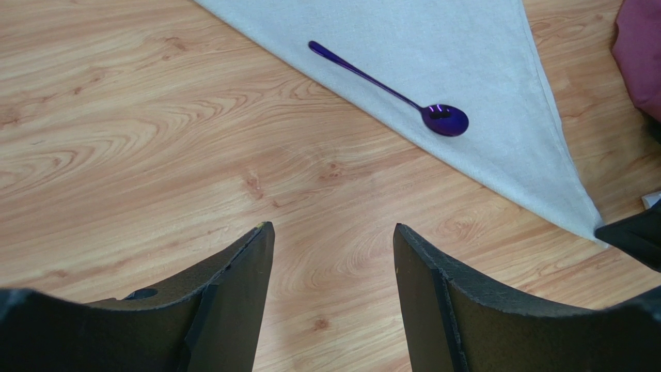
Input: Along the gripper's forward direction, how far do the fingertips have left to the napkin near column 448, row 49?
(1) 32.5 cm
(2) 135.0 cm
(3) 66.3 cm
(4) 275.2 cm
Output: 1
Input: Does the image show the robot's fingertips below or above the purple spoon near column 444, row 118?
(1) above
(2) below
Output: 2
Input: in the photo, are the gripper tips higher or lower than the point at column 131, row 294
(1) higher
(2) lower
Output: 1
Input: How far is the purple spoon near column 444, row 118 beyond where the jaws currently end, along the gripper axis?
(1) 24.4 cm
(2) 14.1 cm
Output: 1
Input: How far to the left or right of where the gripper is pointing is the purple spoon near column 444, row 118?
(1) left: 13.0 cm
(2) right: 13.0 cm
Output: 2
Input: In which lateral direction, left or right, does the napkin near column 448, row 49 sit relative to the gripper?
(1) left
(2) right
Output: 2
